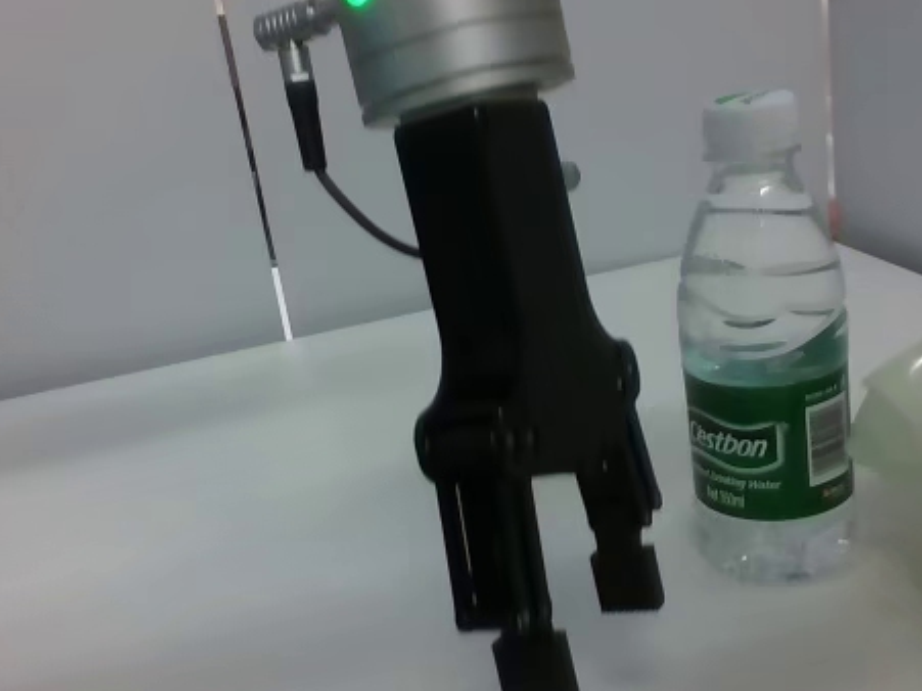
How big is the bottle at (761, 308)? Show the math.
Real span ≈ 17.9 cm
Opposite edges: (747, 95), (780, 582)
Apparent span = √((780 - 747)² + (582 - 95)²) = 488 px
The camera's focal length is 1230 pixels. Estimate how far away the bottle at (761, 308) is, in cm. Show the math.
Depth = focal length · real span / apparent span = 1230 · 17.9 / 488 = 45.1 cm
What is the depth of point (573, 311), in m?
0.336
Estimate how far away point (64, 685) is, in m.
0.475
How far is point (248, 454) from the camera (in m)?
0.664
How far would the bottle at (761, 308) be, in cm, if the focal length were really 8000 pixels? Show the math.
Depth = focal length · real span / apparent span = 8000 · 17.9 / 488 = 293.4 cm
